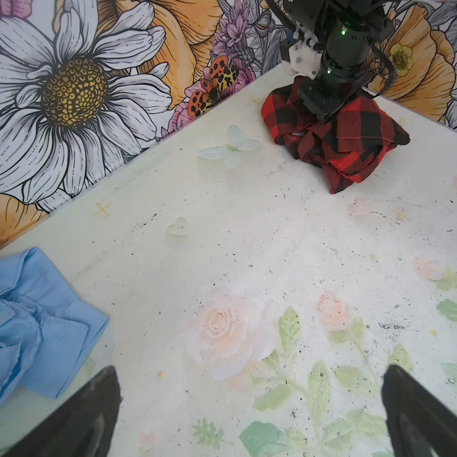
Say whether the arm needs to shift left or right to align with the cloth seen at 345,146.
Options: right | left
right
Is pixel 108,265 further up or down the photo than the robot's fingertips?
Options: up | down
up
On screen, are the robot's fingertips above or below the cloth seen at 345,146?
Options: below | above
below
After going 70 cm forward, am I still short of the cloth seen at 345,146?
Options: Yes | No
No
